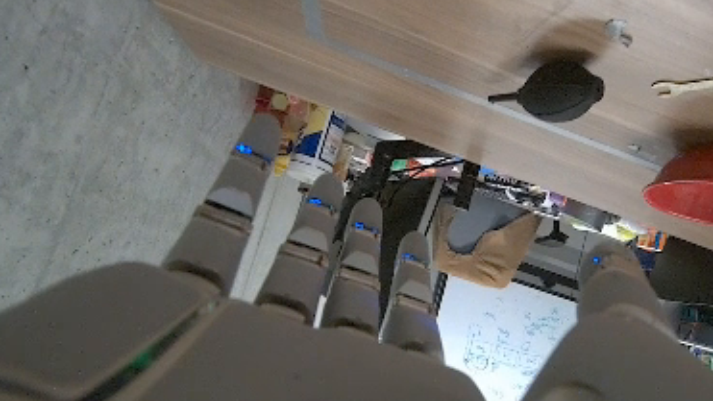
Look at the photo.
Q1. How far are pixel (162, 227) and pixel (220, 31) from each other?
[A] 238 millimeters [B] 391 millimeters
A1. B

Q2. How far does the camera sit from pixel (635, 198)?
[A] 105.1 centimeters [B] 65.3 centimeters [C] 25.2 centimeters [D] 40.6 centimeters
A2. B

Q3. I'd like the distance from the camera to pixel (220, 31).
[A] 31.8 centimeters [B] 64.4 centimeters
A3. B

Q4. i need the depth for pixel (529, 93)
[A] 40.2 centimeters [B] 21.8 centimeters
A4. A

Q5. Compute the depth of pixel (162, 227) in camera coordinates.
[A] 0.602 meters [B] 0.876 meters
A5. B

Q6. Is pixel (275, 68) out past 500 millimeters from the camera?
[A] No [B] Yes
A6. B

